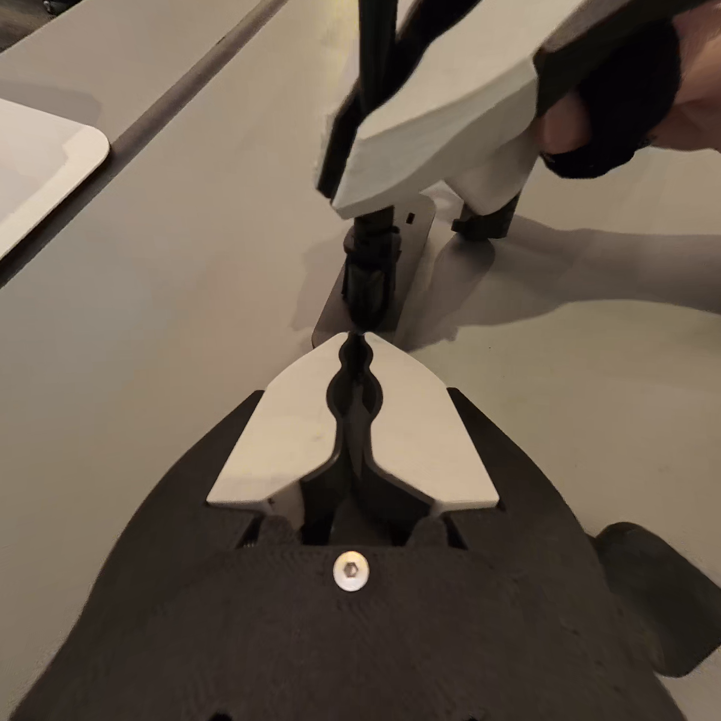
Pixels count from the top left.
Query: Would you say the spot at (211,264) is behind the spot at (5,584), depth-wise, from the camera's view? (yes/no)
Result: yes
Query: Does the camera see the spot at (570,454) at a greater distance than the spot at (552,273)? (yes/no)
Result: no
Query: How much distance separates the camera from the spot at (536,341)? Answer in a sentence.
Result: The z-distance from the camera to the spot at (536,341) is 177 mm.
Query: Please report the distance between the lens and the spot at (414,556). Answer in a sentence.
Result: From the viewpoint of this photo, the spot at (414,556) is 52 mm away.
